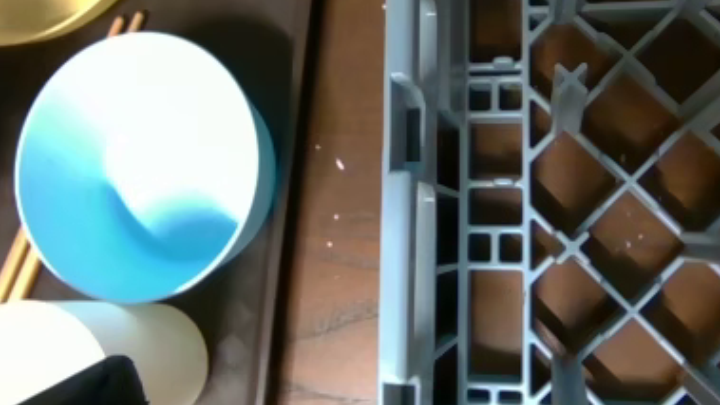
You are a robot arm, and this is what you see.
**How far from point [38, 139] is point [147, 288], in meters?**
Straight line: 0.085 meters.

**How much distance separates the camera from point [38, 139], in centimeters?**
Roughly 29.9 centimeters from the viewpoint.

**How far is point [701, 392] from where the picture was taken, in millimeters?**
Roughly 220 millimeters from the viewpoint.

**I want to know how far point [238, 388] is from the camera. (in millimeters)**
Approximately 313 millimeters.

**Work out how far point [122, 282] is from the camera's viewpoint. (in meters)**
0.296 meters.

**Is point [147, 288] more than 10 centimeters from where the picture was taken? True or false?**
True.

